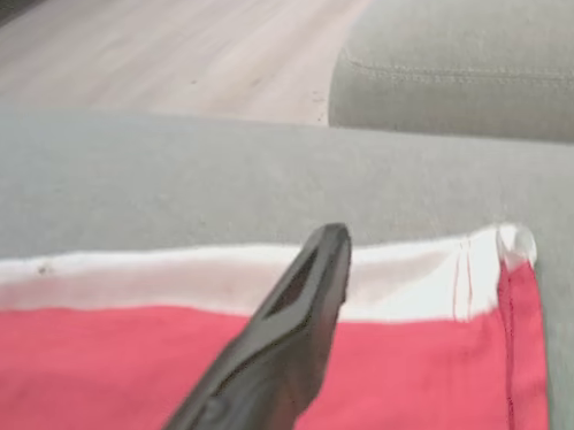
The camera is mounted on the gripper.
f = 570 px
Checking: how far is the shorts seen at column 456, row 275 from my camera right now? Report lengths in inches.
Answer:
7.9
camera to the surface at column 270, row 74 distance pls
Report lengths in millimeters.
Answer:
1272
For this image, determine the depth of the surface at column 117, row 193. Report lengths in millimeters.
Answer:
344
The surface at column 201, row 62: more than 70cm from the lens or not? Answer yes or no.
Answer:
Yes.
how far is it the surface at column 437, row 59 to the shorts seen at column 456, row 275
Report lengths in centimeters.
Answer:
26.9
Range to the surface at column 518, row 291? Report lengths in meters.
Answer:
0.185
